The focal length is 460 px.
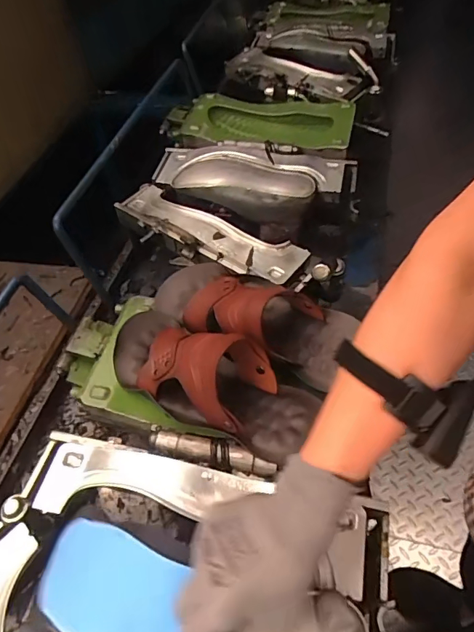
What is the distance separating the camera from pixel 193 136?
93.1 cm

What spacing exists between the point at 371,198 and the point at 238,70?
0.516 metres

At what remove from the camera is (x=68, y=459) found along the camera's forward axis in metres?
0.517

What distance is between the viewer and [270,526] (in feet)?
1.165

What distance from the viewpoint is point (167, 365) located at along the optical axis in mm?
525

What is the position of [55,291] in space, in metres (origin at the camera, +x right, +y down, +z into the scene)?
(-0.356, -0.049, 0.896)

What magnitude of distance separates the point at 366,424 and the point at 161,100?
5.021ft

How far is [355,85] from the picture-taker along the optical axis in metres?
1.047

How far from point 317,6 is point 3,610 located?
1.665m

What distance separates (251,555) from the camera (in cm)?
34.1

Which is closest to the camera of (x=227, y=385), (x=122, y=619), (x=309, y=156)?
(x=122, y=619)

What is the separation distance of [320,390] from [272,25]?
1.213 metres

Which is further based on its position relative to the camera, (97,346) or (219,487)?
(97,346)

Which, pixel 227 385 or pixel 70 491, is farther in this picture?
pixel 227 385

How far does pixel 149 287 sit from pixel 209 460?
0.478 meters

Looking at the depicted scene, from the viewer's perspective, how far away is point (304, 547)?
0.349 metres

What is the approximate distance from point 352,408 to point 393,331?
0.069 meters

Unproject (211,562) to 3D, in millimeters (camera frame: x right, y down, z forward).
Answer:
(-19, 180, 345)

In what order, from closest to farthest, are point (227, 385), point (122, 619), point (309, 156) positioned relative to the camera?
1. point (122, 619)
2. point (227, 385)
3. point (309, 156)

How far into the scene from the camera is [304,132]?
96.2cm

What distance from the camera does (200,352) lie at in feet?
1.647

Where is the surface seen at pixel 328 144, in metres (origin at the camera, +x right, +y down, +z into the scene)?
(0.185, -0.344, 0.896)
